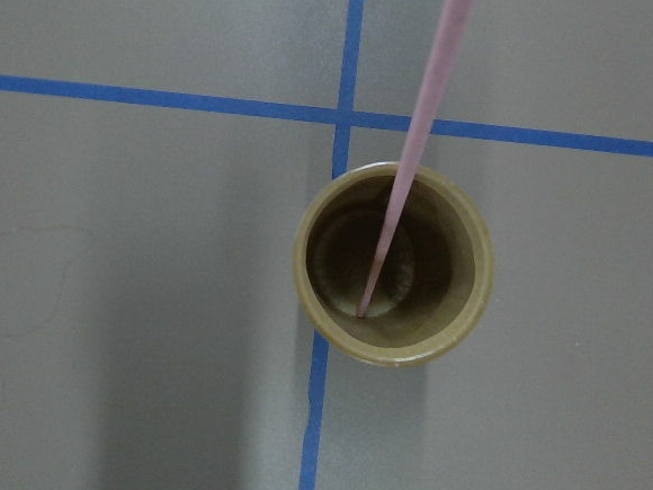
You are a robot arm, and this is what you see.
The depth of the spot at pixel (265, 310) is 0.336 m.
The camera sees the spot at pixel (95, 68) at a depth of 0.337 m.
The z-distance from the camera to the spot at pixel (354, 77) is 0.341 m.
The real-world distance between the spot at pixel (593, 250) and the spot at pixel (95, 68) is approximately 0.348 m.
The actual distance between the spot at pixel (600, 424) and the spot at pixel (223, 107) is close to 0.320 m.
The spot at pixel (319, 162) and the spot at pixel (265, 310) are 0.102 m apart.
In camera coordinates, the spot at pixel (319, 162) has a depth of 0.339 m.
